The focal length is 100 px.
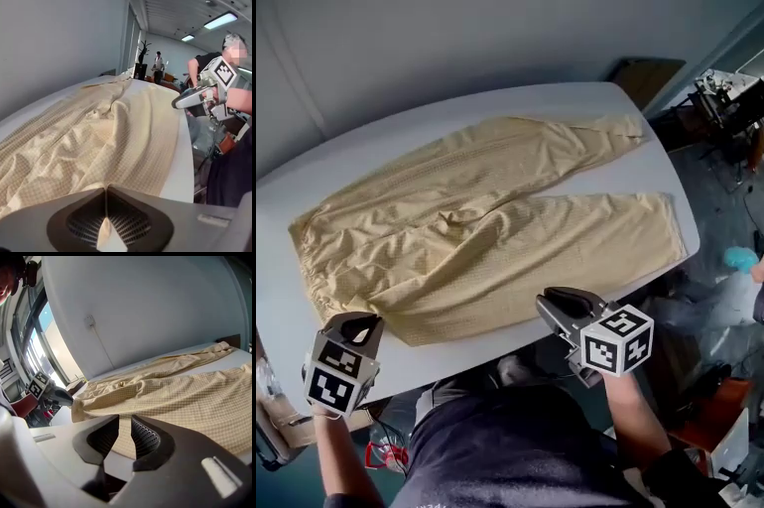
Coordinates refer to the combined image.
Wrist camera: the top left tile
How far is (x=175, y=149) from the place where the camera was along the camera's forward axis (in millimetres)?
260

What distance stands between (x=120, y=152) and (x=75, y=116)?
6.51 inches

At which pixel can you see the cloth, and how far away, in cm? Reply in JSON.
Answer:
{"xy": [85, 150], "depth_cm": 18.8}

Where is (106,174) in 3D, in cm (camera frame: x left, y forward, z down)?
(2.9, 14.9, 7.7)

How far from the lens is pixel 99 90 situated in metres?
0.486

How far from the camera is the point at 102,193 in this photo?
86mm

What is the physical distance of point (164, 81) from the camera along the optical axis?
486.1cm

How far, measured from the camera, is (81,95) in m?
0.421

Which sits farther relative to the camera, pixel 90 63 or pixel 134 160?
pixel 90 63

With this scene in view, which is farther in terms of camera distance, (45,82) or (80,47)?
(80,47)

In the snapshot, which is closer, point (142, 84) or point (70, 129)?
point (70, 129)

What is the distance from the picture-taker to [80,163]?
160mm

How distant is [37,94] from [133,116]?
1.555 ft

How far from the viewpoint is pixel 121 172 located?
6.78 inches

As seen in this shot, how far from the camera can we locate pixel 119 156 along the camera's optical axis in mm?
194

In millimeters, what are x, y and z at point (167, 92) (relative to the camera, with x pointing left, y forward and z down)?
(-258, 638, -206)

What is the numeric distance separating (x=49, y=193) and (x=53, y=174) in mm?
31

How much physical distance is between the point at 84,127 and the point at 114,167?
0.390 feet
